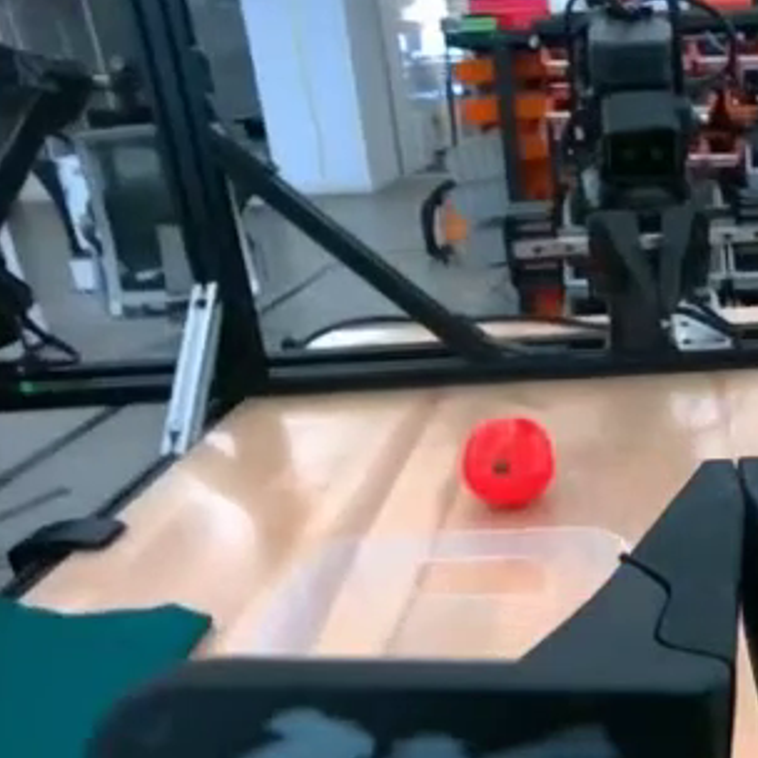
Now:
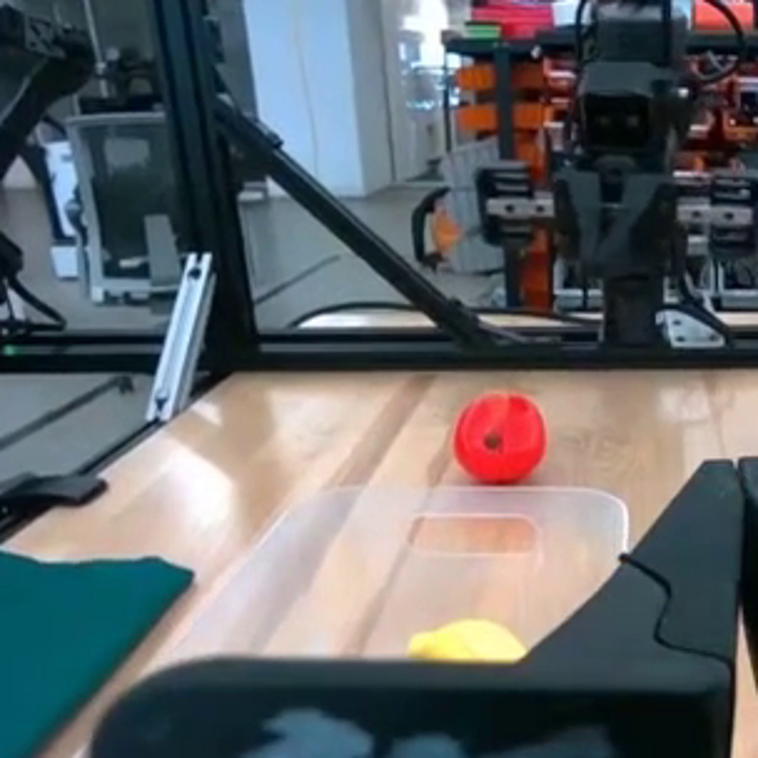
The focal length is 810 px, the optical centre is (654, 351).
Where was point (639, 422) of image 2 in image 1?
[648, 432]
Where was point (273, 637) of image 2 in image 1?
hidden
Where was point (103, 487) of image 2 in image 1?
[121, 529]
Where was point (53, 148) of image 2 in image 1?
[64, 162]
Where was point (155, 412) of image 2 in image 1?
[170, 446]
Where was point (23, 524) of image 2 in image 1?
[44, 573]
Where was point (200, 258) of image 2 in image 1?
[205, 287]
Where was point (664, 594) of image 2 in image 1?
on the gripper
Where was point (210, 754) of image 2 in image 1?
on the gripper
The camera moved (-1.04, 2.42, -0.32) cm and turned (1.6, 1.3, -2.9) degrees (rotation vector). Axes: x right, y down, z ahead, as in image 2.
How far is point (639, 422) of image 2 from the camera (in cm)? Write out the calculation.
In image 1: (648, 432)
Lens distortion: small
With the camera's turn undone = (648, 432) rotated by (-1.6, -1.3, 2.9) degrees = (625, 454)
Parallax in y = 454 - 422 = 32 px
Pixels from centre = 454 - 351 = 103 px
Depth = (focal length * move down - pixels from centre * move ahead) / parallax = (810 * 2.42 - 103 * (-0.32)) / 32 = (1960.2 - (-32.96)) / 32 = 1993.16 / 32 = 62.3 cm
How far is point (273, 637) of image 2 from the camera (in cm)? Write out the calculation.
In image 1: hidden, so can't triangulate
Estimated depth ≈ 36.9 cm
